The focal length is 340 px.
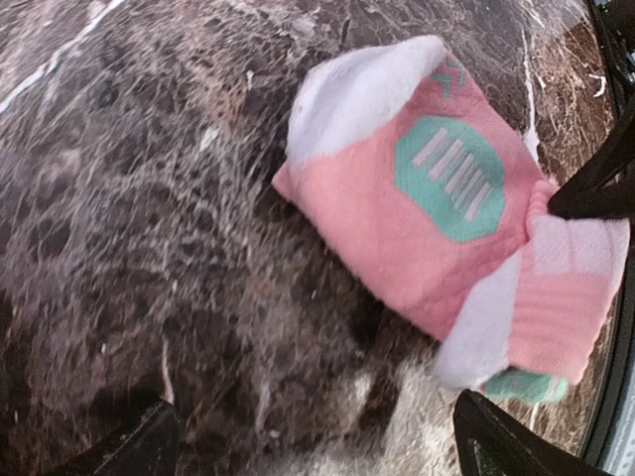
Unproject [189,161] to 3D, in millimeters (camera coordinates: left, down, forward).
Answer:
(41, -27, 109)

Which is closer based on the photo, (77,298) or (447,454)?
(77,298)

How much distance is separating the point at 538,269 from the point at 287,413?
9.3 cm

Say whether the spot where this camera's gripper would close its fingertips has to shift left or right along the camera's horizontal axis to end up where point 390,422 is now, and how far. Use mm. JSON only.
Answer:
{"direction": "right", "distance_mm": 28}

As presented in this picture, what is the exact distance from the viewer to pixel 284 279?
112 millimetres

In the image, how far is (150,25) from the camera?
112mm

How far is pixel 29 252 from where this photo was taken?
0.297 ft

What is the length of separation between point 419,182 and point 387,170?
0.041ft

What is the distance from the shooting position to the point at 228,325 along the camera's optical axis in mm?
105

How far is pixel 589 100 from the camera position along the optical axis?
18.7cm

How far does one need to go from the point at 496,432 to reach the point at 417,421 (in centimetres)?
5.7

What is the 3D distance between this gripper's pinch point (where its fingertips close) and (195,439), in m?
0.04

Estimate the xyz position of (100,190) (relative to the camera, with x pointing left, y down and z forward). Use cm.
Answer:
(7.1, -1.7, 10.0)

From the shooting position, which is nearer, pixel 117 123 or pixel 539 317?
pixel 539 317

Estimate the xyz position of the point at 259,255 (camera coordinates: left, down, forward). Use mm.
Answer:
(16, 5, 111)

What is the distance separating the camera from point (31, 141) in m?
0.10

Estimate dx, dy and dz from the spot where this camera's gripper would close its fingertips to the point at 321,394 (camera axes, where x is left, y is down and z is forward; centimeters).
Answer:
(-0.2, 0.0, 1.7)

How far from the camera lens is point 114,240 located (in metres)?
0.10

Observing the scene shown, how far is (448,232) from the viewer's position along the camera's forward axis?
0.341ft

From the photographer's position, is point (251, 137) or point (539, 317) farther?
point (251, 137)

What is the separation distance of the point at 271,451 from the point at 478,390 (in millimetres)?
72

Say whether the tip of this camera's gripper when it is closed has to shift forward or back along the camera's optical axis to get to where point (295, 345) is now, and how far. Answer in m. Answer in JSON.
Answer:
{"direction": "forward", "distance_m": 0.017}

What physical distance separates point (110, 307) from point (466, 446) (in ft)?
0.39

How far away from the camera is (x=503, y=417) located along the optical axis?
6.9 centimetres
